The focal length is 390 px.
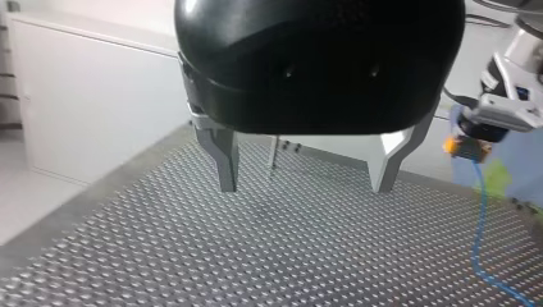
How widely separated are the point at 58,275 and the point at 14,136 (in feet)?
6.545

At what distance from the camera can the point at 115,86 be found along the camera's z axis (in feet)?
4.824

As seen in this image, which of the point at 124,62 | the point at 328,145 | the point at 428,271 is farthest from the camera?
the point at 124,62

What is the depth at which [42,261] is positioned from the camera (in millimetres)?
484

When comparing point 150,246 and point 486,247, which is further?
point 486,247

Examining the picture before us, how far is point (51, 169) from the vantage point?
1743 millimetres

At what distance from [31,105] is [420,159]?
1.525 m

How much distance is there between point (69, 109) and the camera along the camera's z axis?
1571 mm

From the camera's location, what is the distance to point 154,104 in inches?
57.68

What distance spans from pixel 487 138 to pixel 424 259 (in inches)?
8.36

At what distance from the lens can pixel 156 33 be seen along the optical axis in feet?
4.834

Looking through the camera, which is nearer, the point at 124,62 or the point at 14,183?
the point at 124,62

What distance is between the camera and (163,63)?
1.380m

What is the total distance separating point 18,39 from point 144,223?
1312 mm

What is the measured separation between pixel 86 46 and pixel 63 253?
115.0 cm

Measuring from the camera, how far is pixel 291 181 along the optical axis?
2.570 ft

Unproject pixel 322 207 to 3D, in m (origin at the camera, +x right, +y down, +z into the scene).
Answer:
(0.084, 0.077, 0.709)

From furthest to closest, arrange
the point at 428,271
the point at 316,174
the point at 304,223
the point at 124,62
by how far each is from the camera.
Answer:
1. the point at 124,62
2. the point at 316,174
3. the point at 304,223
4. the point at 428,271

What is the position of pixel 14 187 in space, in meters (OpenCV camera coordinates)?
(-1.134, 0.095, 1.694)

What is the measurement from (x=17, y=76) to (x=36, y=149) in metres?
0.327

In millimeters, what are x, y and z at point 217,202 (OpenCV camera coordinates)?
(-101, 64, 667)

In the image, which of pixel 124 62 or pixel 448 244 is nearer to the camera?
pixel 448 244

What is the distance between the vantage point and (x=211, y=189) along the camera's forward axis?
701 millimetres
